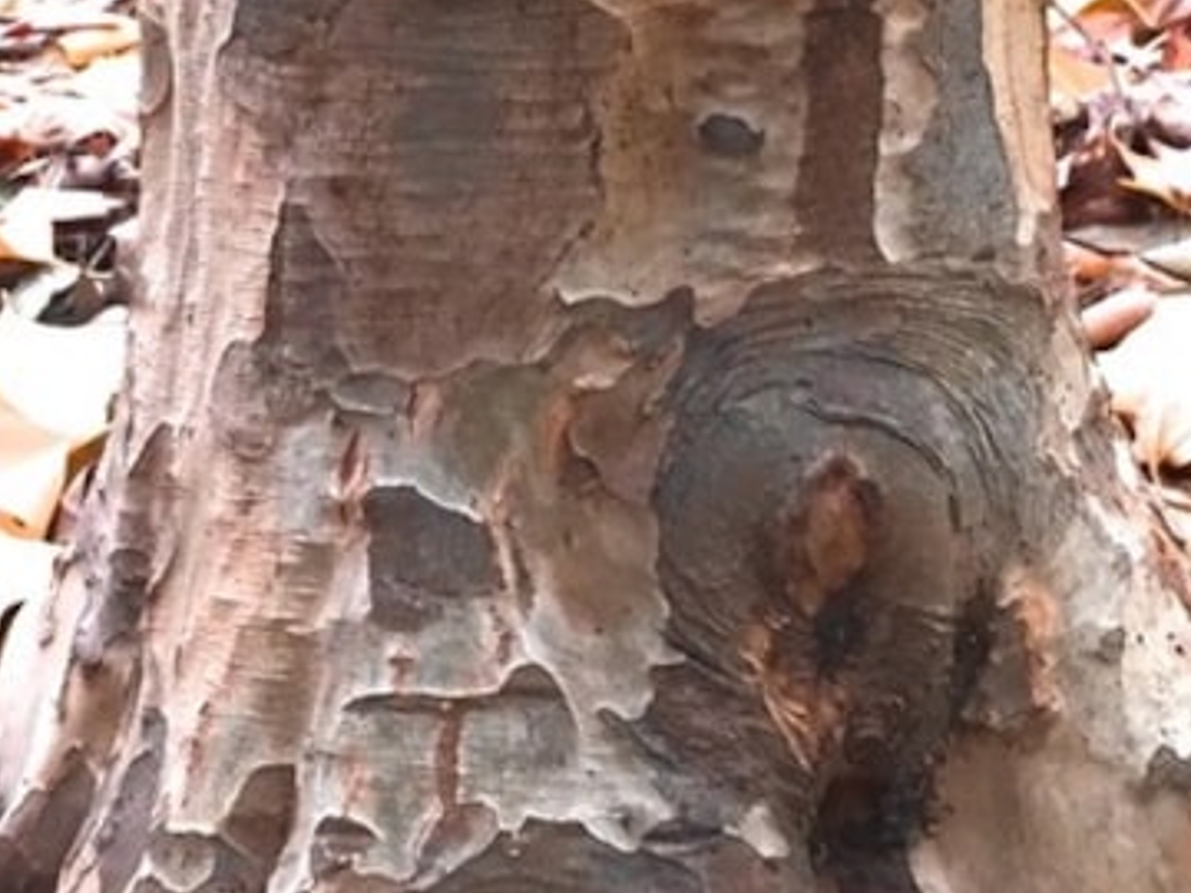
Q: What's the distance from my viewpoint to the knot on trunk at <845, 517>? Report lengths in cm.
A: 89.5cm.
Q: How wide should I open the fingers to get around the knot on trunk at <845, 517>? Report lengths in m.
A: 0.077m.
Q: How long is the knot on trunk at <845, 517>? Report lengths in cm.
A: 12.0cm.
